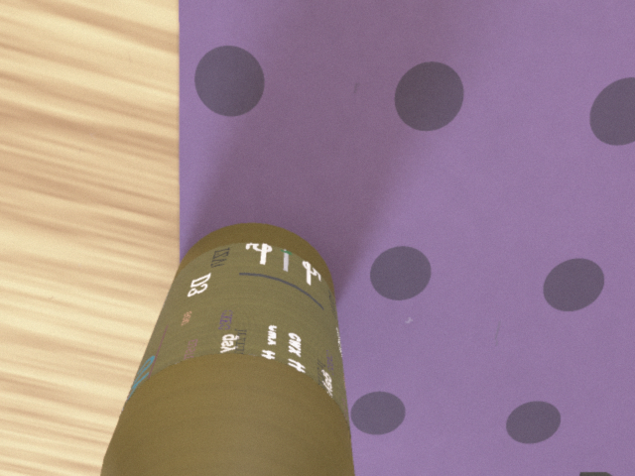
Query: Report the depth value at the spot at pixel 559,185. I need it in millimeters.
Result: 188 mm or so.
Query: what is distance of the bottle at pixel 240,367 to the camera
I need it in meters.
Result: Estimated at 0.123 m.
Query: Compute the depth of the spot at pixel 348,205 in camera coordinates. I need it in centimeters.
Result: About 18.9 cm.
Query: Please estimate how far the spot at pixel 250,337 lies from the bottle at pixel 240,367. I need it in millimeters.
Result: About 11 mm.
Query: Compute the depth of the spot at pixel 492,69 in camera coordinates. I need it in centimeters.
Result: 17.3 cm from the camera.
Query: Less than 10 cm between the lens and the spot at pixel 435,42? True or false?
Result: False
